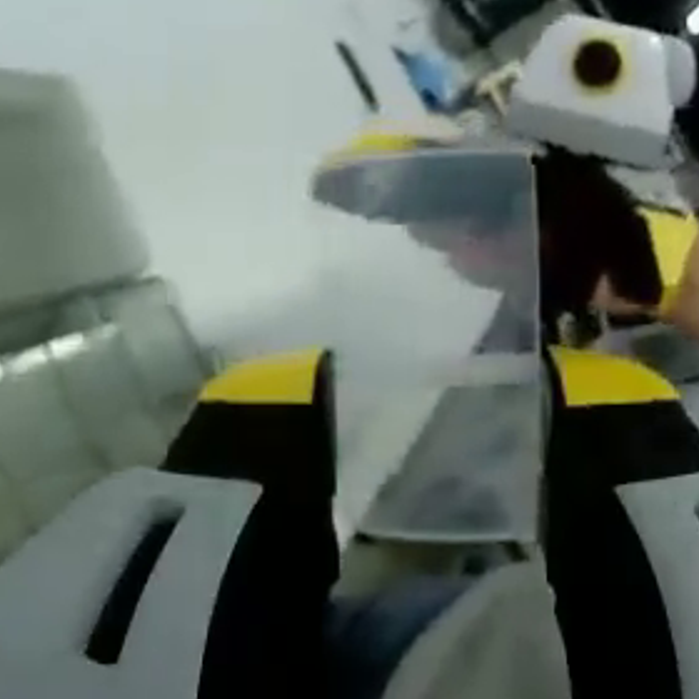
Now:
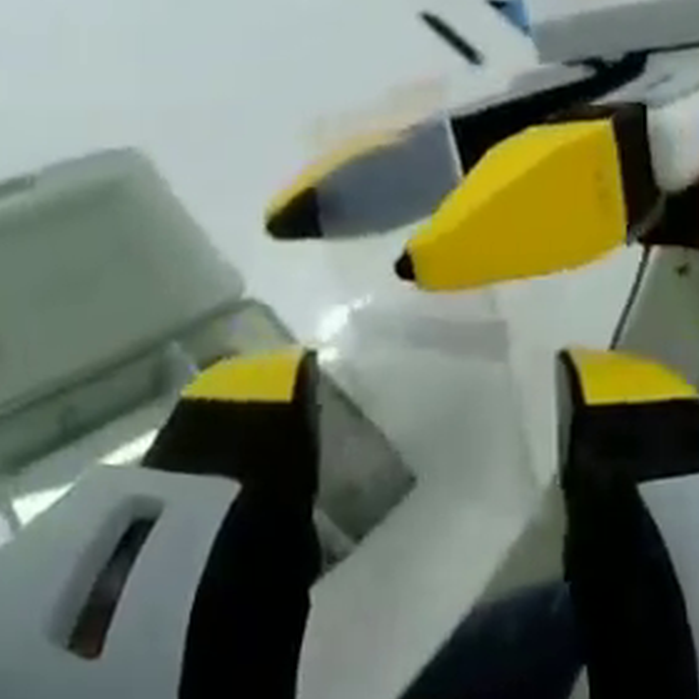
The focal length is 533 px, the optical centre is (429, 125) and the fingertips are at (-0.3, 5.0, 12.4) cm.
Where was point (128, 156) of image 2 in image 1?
[62, 85]
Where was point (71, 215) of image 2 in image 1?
out of view
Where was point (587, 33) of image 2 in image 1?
[571, 129]
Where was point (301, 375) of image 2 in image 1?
[319, 380]
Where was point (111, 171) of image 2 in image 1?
[43, 95]
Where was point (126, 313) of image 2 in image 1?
[30, 256]
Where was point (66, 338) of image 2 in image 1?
out of view
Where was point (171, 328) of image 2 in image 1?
[73, 287]
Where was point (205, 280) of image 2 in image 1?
[113, 245]
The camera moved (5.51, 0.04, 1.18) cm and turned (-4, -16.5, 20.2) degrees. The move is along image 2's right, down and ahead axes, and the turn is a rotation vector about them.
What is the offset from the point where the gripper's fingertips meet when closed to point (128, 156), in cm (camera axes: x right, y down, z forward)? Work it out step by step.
Same point in image 1: (62, 85)
Lens distortion: too large to triangulate
Depth ≈ 27.2 cm
Right of the camera ≈ -17.4 cm
Down from the camera ≈ 1.8 cm
From the fingertips = (right, down, depth) - fingertips = (-17.4, 1.8, 27.2) - (-0.3, 5.0, 12.4) = (-17.1, -3.2, 14.8) cm
Between the fingers? no
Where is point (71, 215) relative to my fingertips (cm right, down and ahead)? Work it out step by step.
Same point in image 1: out of view, so can't triangulate
Depth ≈ 23.6 cm
Right of the camera ≈ -19.3 cm
Down from the camera ≈ 4.9 cm
From the fingertips = (right, down, depth) - fingertips = (-19.3, 4.9, 23.6) - (-0.3, 5.0, 12.4) = (-19.0, -0.1, 11.2) cm
Between the fingers? no
